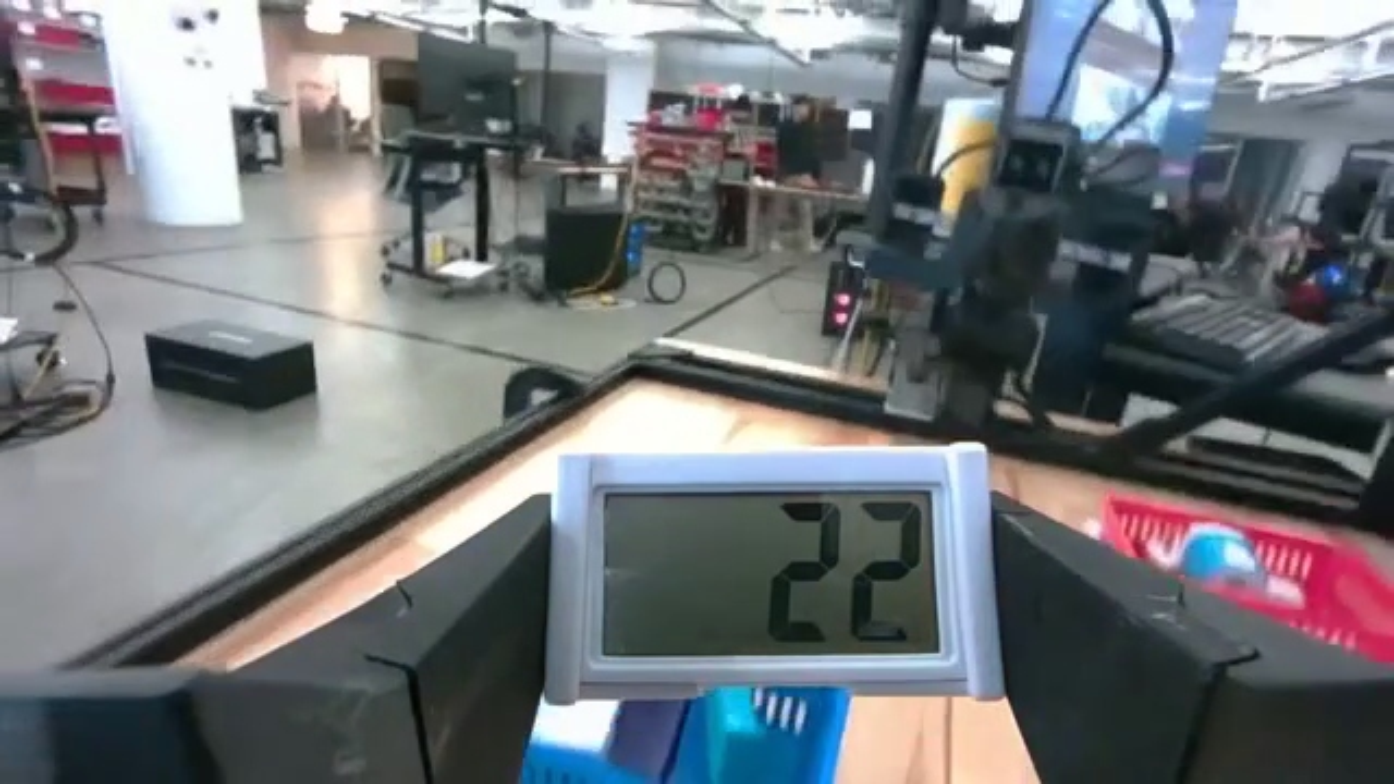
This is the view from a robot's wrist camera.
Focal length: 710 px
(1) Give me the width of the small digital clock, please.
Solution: 3.0 cm
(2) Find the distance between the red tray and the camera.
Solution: 44.0 cm
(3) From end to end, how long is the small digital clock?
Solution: 5.8 cm
